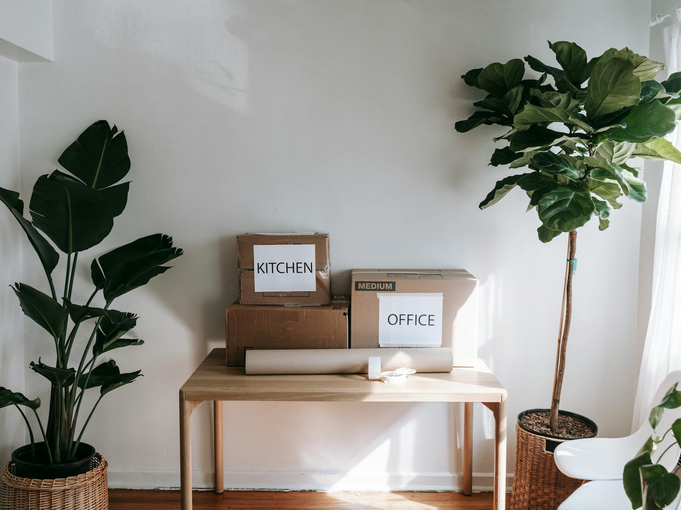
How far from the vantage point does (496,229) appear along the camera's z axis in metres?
2.64

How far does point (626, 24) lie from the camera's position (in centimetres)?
255

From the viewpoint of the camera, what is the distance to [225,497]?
266cm

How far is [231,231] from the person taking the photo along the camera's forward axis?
8.71 ft

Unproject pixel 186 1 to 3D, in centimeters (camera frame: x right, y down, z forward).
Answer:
(-70, -115, 255)

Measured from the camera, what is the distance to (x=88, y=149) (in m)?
2.45

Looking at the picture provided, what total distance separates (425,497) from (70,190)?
6.72 feet

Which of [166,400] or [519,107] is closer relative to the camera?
[519,107]

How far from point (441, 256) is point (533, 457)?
939mm

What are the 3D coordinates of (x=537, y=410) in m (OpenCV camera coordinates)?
(0.87, 0.68, 2.49)

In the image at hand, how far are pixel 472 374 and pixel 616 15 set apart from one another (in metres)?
1.73

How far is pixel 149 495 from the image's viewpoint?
2677 mm

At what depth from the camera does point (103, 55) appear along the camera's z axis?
2591 millimetres

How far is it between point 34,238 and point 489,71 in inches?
76.0

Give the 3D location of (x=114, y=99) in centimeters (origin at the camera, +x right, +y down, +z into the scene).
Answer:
(-105, -72, 261)

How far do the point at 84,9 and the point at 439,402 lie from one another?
242cm

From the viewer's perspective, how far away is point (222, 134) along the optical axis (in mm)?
2612

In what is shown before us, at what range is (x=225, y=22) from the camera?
8.40ft

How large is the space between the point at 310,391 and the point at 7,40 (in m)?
1.86
